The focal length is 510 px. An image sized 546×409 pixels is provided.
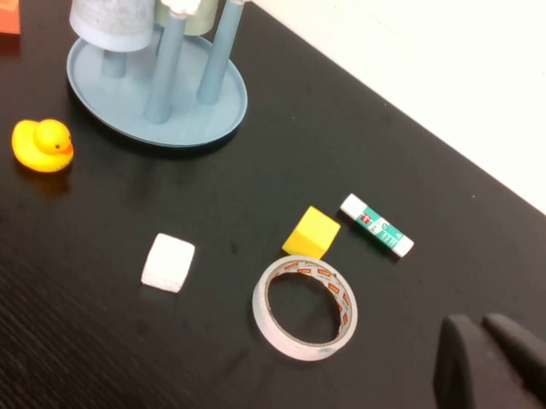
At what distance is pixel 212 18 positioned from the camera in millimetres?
524

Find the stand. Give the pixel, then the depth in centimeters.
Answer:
[206, 120], 56.1 centimeters

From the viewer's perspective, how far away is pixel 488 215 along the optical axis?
2.092 feet

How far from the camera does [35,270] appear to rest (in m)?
0.407

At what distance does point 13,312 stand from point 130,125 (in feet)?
0.719

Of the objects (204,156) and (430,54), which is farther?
(430,54)

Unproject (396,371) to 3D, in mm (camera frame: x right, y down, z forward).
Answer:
(116, 144, 465)

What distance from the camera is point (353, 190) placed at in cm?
58.2

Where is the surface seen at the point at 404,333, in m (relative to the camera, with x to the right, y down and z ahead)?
(0.131, 0.117, 0.492)

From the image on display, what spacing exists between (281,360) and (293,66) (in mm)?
400

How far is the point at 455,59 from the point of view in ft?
2.123

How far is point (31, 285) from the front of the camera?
39.8 centimetres

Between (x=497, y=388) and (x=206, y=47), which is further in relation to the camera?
(x=206, y=47)

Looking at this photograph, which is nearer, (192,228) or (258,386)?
(258,386)

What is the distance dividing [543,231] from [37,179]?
0.589 metres

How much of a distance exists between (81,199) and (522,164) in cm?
54.2

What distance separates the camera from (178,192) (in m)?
0.497

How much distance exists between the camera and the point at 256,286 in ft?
1.485
